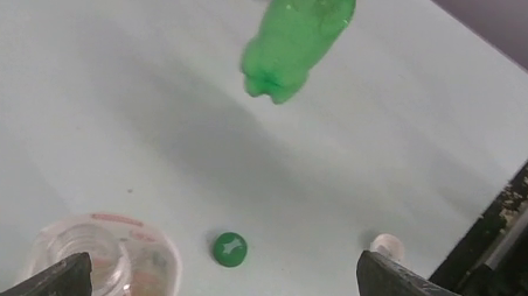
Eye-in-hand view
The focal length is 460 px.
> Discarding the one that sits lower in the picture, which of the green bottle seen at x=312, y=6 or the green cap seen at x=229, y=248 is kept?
the green bottle
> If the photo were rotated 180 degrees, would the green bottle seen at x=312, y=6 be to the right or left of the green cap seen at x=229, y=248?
left
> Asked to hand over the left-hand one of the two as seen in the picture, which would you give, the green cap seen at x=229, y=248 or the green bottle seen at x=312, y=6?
the green cap
